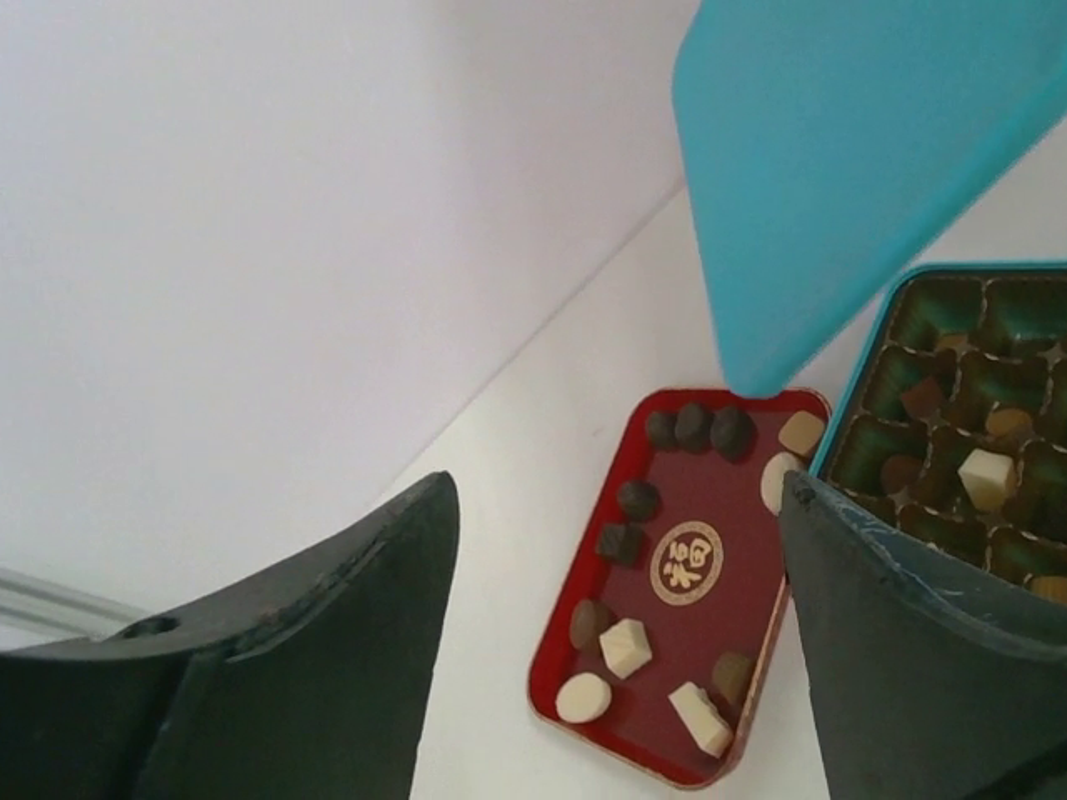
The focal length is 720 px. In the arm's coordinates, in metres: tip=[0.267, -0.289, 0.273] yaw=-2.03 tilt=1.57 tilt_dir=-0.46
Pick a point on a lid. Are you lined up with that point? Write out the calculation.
Lid: at (864, 107)
Going straight down, the gripper lands at: (968, 750)
Error right in the image ≈ 0.071 m, ignoring height (the point only appears left of the landing spot because of the viewpoint)
Error up in the image ≈ 0.113 m
Image right, in the arm's axes = (cos(yaw), sin(yaw)) = (cos(-2.03), sin(-2.03)) = (-0.443, -0.896)
Image up, in the arm's axes = (-sin(yaw), cos(yaw)) = (0.896, -0.443)
Move = error right × image right + error up × image up = 0.071 × (-0.443, -0.896) + 0.113 × (0.896, -0.443) = (0.070, -0.114) m
Target = tip + move = (0.267, -0.289) + (0.070, -0.114) = (0.337, -0.403) m
Length of the move = √(0.070² + (-0.114)²) = 0.134 m
Lined up (within 0.02 m)? 0.134 ≥ 0.02, so no
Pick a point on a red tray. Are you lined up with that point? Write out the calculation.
Red tray: at (707, 487)
Going straight down, the gripper lands at: (968, 750)
Error right in the image ≈ -0.117 m
Error up in the image ≈ 0.183 m
Image right, in the arm's axes = (cos(yaw), sin(yaw)) = (cos(-2.03), sin(-2.03)) = (-0.443, -0.896)
Image up, in the arm's axes = (-sin(yaw), cos(yaw)) = (0.896, -0.443)
Move = error right × image right + error up × image up = -0.117 × (-0.443, -0.896) + 0.183 × (0.896, -0.443) = (0.216, 0.024) m
Target = tip + move = (0.267, -0.289) + (0.216, 0.024) = (0.483, -0.265) m
Length of the move = √(0.216² + 0.024²) = 0.217 m
Lined up (within 0.02 m)? 0.217 ≥ 0.02, so no
